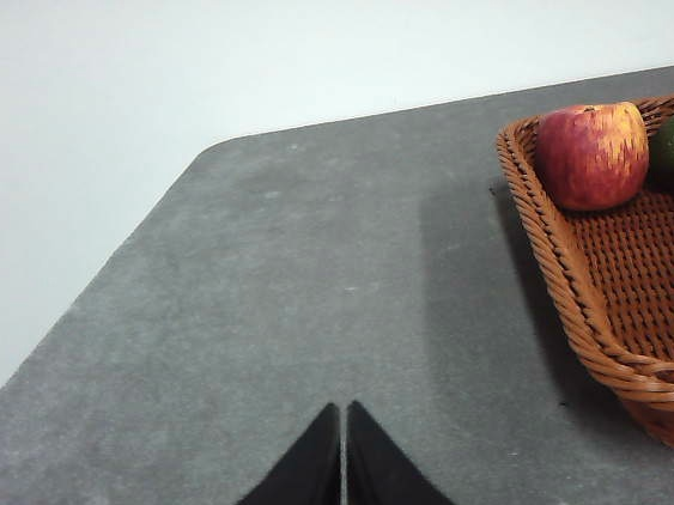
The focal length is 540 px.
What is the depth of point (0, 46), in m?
0.701
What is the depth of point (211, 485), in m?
0.261
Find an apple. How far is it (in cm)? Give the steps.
Pixel: (591, 150)
Endpoints: (588, 105), (595, 209)
Size in pixels = √((595 - 588)² + (209 - 105)²) = 104 px
True size ≈ 6.7 cm
Distance = focal length × true size / size in pixels = 540 × 6.7 / 104 = 34.8 cm
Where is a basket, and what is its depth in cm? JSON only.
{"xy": [615, 266], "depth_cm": 32.5}
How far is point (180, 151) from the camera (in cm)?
75.2
